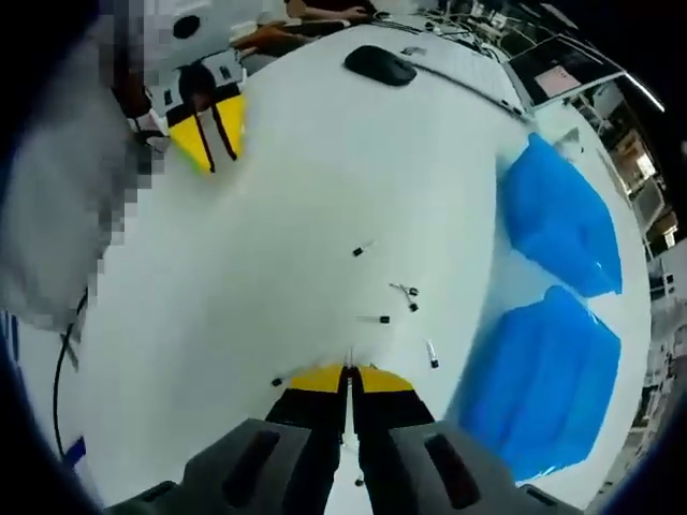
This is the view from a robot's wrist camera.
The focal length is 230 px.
### Depth estimate for pixel [222, 318], please. I need it in centimeters. Roughly is fine.
13 cm

### Which of these two is further from the camera: pixel [289, 278], pixel [424, 212]?
pixel [424, 212]

### Give the depth of pixel [466, 390] relative to the camera. I need it in centimeters. Roughly is fine.
12 cm

### Work out how far pixel [438, 99] is from the camera's viewpoint. I need it in centimeters. Roughly is fine.
22 cm

### camera to pixel [319, 130] distance pls
I need it in centimeters. Roughly is fine.
18 cm

